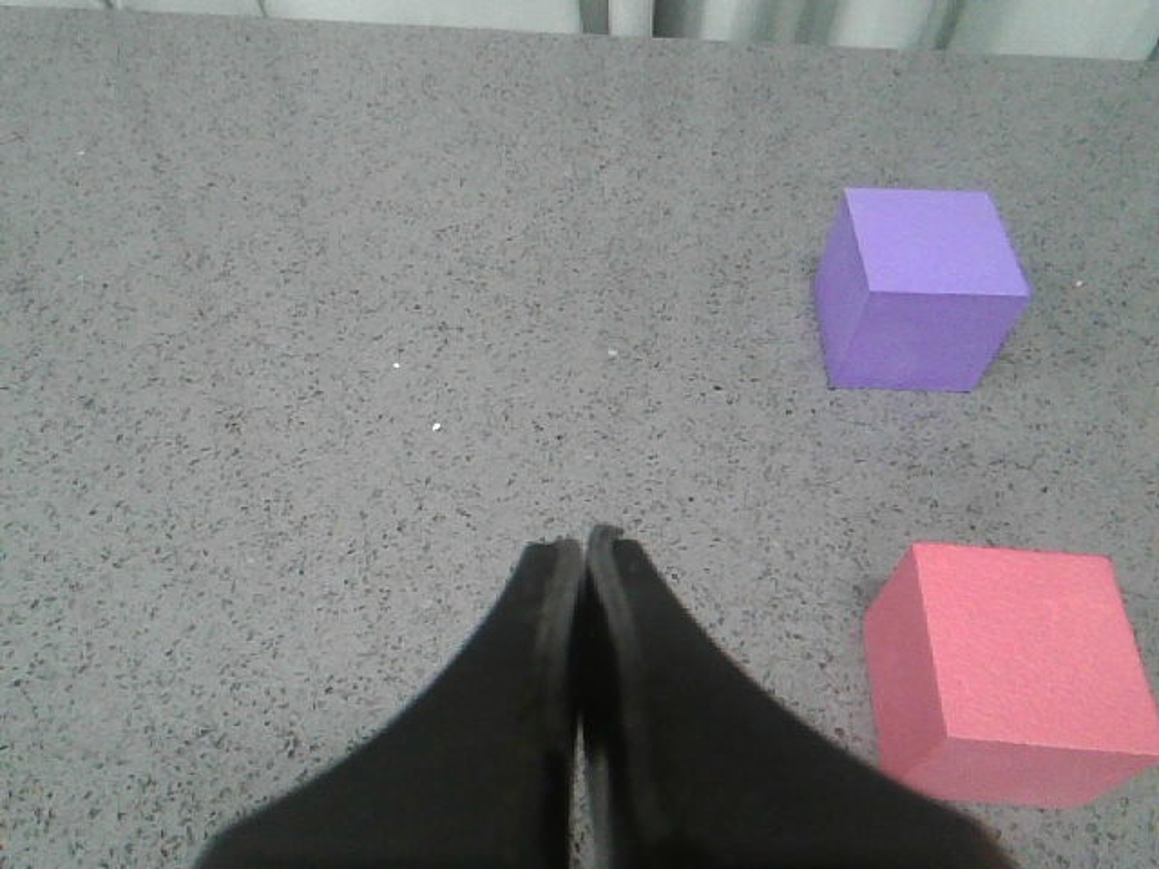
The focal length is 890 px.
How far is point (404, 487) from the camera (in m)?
0.350
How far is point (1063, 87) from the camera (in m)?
0.528
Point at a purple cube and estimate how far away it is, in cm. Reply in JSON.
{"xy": [924, 290], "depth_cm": 33.9}
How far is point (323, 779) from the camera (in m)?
0.065
